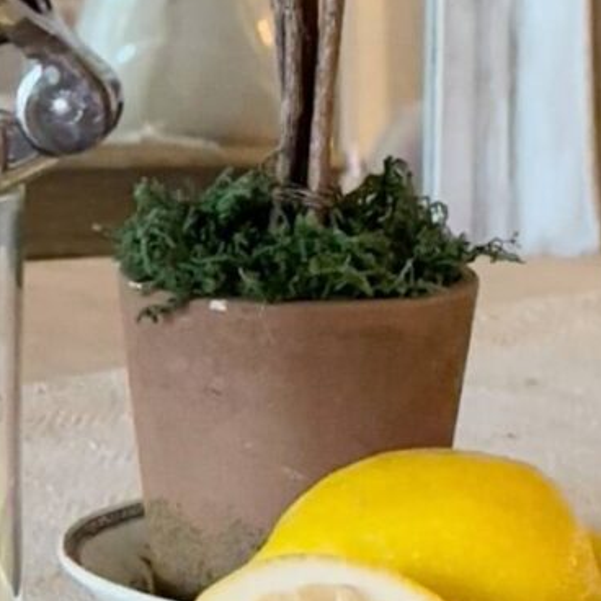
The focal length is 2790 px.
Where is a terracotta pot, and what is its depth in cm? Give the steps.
Location: (276, 409)
Endpoints: (142, 476), (477, 296)
Span in pixels = sqrt((477 - 142)^2 + (476 - 296)^2) = 380 px
Actual span: about 9.3 cm
Distance = focal length * actual span / span in pixels = 2790 * 9.3 / 380 = 68.3 cm
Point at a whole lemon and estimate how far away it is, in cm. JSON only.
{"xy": [474, 552], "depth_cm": 62.3}
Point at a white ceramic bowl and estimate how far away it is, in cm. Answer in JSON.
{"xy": [121, 574], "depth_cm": 72.2}
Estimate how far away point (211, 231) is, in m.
0.70
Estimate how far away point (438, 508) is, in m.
0.63
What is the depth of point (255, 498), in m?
0.69
